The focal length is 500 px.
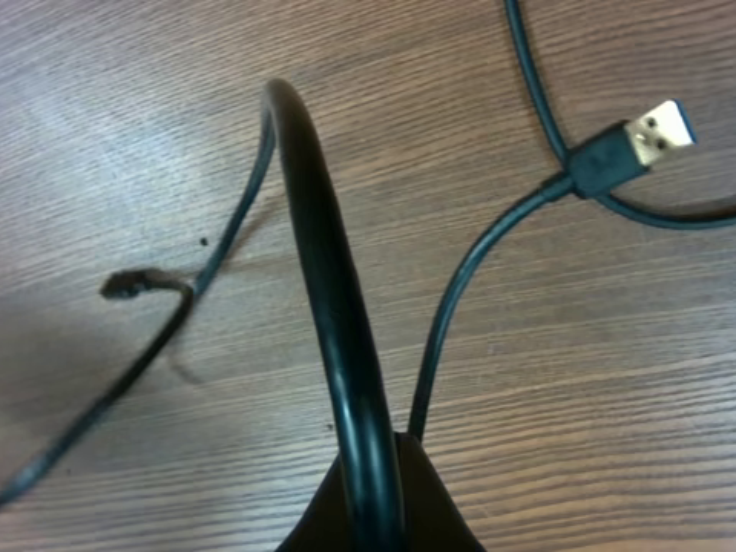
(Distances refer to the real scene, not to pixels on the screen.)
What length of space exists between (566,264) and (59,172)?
0.260m

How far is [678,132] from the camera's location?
203 mm

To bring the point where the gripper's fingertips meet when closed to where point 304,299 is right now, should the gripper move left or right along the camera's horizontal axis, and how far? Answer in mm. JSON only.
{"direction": "left", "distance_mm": 35}

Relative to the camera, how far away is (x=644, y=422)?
242mm

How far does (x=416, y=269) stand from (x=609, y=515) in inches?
6.72

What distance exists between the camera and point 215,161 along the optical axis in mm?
245

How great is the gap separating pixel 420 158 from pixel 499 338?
3.74 inches

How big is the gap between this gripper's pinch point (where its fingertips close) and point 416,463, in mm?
19

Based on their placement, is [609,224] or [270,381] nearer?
[609,224]

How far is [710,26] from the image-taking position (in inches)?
7.51

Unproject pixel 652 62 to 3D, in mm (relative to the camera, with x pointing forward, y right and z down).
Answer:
(198, 117, -88)

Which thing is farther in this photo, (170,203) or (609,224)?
(170,203)

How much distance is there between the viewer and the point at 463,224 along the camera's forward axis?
231 mm

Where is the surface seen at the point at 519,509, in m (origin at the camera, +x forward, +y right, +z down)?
(0.270, 0.083, 0.129)

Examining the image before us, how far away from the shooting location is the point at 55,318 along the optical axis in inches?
11.40

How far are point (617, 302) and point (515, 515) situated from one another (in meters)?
0.133

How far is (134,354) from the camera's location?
28.7 cm

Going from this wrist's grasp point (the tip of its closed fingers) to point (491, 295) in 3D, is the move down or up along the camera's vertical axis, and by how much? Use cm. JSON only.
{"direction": "up", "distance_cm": 2.5}

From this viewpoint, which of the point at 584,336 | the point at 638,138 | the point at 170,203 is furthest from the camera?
the point at 170,203

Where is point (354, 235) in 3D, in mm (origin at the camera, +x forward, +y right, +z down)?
(242, -6, -20)

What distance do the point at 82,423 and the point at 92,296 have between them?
8.7 cm

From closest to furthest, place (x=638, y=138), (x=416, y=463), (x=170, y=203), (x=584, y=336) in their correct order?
(x=416, y=463), (x=638, y=138), (x=584, y=336), (x=170, y=203)

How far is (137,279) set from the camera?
27.2 centimetres

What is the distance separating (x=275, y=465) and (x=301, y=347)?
0.260ft

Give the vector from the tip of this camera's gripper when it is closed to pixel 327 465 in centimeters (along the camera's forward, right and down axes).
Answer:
(19.0, -2.6, 7.4)

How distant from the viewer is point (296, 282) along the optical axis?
25.5 centimetres

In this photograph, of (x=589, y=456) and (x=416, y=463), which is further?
(x=589, y=456)
